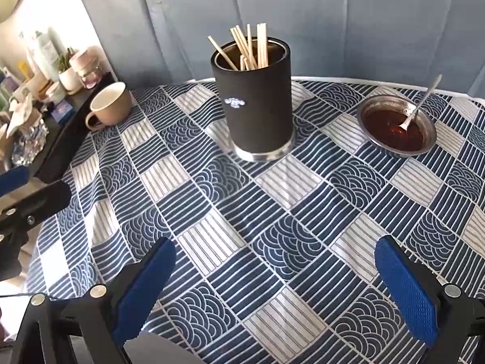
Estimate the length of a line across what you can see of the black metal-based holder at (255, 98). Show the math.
Real size ≈ 9.8 cm
Opposite edges: (224, 111), (290, 93)
Size in the image = √((290 - 224)² + (111 - 93)²) = 68 px
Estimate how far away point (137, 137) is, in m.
0.462
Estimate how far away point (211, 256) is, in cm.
31.2
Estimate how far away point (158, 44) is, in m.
0.473
